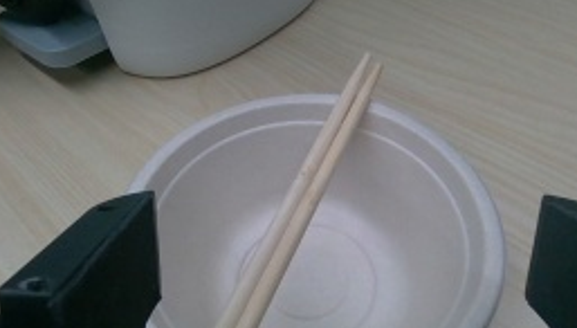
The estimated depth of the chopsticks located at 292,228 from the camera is 15.9 cm.
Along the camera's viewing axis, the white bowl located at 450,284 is 16.6 cm out.
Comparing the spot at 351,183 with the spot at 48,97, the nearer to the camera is the spot at 351,183.
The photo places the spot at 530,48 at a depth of 31.0 cm.
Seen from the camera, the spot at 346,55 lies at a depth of 30.9 cm.
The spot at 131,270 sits 8.3 cm from the camera.
